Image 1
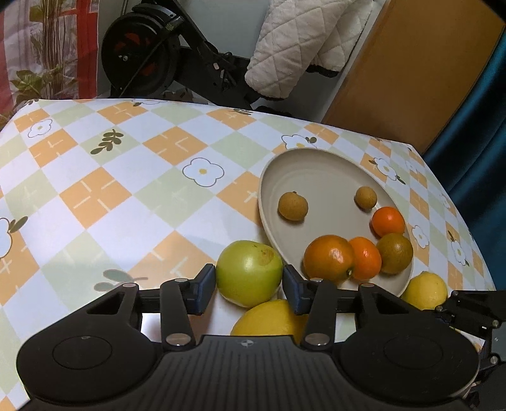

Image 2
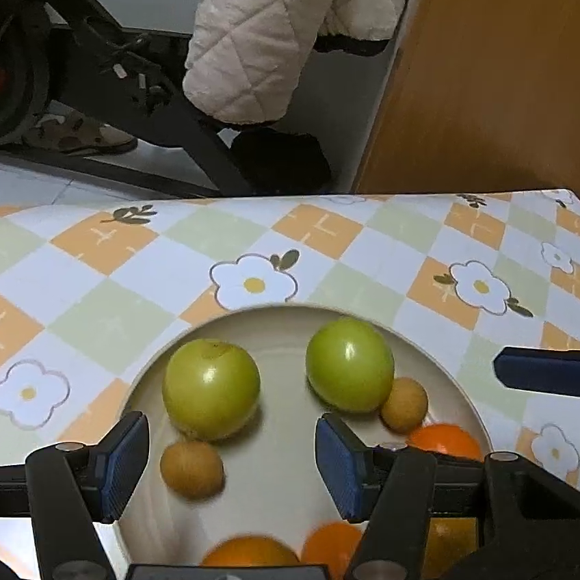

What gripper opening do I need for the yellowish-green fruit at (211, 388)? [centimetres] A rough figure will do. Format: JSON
{"value_cm": 5}

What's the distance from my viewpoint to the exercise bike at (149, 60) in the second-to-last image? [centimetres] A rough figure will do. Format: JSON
{"value_cm": 84}

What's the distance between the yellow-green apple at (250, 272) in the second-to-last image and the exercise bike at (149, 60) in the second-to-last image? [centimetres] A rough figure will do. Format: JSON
{"value_cm": 111}

